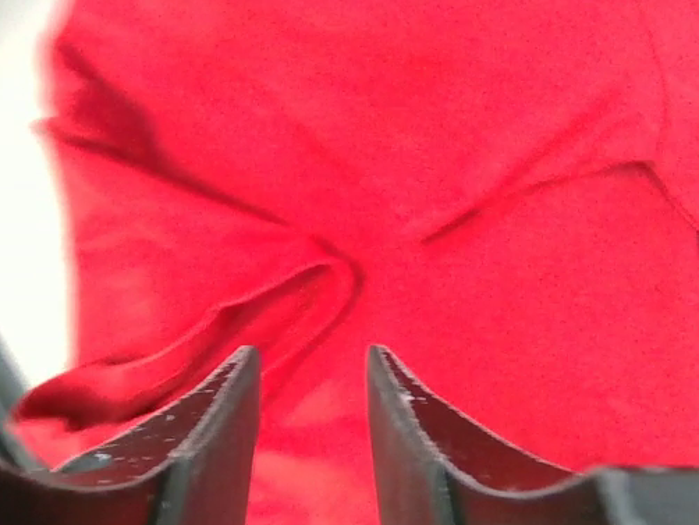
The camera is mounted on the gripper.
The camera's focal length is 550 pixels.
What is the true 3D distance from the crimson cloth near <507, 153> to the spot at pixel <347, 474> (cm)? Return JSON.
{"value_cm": 14.3}

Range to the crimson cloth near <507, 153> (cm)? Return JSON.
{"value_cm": 21.0}

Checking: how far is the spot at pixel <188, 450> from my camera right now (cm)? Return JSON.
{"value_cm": 7.7}

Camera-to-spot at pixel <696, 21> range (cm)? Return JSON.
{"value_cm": 20.1}

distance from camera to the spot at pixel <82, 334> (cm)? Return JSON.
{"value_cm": 25.5}

